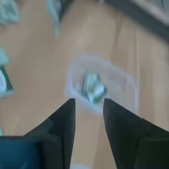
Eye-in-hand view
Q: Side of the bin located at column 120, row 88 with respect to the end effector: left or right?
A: right
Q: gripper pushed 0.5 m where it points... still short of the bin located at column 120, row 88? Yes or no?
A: no
